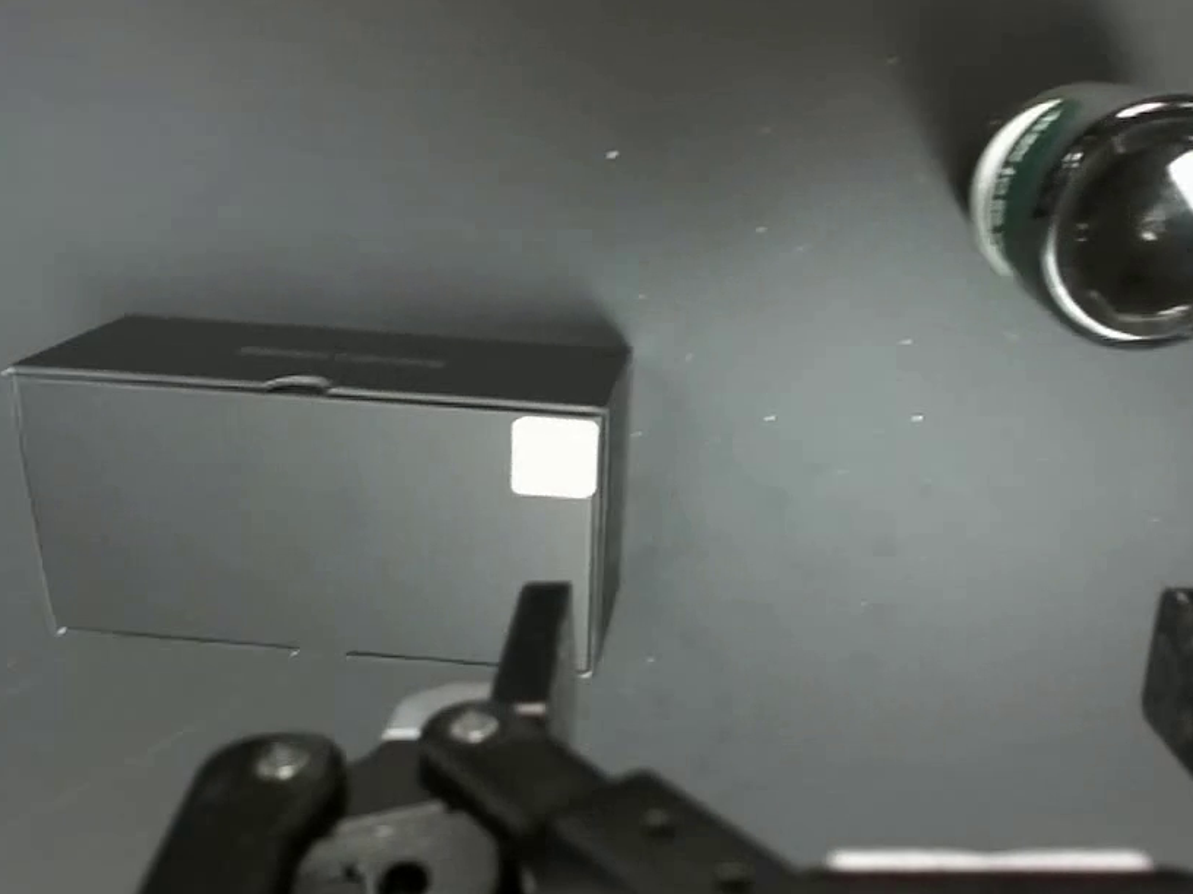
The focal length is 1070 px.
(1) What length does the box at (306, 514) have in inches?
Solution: About 8.0 in
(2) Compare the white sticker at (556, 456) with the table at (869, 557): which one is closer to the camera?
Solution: The white sticker
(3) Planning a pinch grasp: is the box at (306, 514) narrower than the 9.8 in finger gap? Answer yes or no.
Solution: Yes
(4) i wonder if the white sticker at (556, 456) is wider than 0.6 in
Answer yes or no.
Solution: Yes
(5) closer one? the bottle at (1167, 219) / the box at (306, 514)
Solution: The bottle
